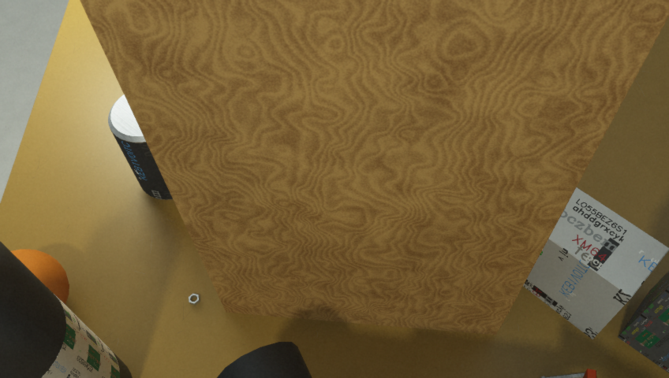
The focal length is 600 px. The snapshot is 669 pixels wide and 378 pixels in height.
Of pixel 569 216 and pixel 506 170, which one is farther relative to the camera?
pixel 569 216

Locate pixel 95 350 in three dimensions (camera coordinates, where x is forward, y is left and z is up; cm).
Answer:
(47.1, 18.7, -12.7)

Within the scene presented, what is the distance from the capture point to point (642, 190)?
0.653m

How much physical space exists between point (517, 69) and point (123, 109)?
0.427m

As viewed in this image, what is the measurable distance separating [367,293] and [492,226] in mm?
151

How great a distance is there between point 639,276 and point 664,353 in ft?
0.299

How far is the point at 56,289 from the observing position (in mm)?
556

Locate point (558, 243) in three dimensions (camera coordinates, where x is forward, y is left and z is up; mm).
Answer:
(510, -190, -47)

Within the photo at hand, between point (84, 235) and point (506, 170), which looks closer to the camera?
point (506, 170)

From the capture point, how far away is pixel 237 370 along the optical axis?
38.7 cm

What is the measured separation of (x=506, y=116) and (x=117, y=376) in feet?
1.284

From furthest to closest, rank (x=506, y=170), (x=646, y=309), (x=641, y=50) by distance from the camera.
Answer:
(x=646, y=309), (x=506, y=170), (x=641, y=50)

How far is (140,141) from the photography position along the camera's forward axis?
1.889 feet

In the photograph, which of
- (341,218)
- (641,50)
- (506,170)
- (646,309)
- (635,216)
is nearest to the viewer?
(641,50)

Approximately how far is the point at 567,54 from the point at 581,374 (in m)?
0.368

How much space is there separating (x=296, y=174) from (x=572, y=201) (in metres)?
0.282

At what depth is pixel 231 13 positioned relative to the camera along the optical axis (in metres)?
0.276

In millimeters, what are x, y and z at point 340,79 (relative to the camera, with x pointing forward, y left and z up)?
(305, -3, 55)

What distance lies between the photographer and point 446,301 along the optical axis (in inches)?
20.29

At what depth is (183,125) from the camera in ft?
1.146

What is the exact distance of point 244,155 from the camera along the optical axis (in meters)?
0.368

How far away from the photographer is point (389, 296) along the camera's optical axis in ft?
1.704
